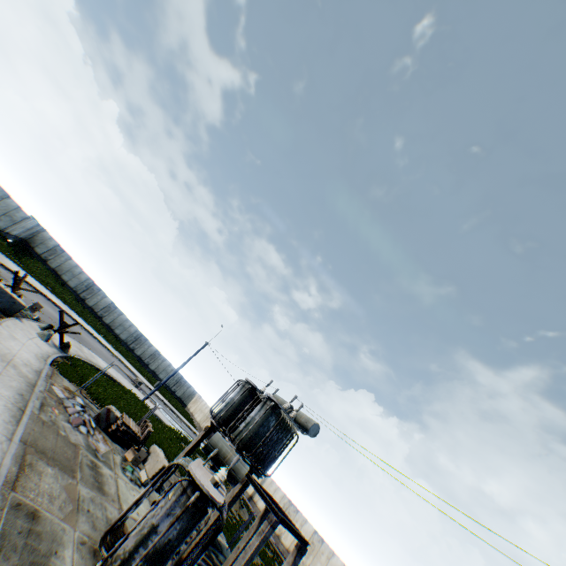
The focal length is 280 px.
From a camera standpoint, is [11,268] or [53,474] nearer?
[53,474]

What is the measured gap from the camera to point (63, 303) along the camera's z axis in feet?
100

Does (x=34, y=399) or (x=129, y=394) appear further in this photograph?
(x=129, y=394)

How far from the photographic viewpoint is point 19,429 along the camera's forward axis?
859 cm

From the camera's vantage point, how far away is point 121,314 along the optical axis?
46281mm

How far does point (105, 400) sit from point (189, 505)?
13.2 meters

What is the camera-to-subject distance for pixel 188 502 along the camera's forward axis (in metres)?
7.12

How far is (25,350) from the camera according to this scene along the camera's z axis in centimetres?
1327

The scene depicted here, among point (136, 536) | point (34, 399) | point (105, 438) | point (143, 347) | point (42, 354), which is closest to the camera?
point (136, 536)

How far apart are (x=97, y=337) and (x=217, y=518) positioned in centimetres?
2897

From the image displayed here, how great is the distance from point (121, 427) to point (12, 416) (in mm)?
6396

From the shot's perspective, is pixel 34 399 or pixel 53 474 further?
pixel 34 399

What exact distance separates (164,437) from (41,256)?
3539 centimetres

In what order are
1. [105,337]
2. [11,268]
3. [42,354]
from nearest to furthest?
[42,354] < [11,268] < [105,337]

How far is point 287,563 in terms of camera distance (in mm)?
10273

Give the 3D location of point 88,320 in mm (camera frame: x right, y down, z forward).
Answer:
(-24887, 4819, 36281)

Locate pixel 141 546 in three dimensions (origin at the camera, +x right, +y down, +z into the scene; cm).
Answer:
(-346, 644, 691)

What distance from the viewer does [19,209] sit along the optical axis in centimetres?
2970

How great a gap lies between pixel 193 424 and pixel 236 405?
34.9 m

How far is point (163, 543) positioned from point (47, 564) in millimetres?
2311

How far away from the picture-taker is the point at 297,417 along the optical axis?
52.0 feet

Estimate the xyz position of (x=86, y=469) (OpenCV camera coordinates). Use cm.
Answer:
(-695, 658, 1000)

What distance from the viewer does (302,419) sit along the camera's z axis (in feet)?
51.1
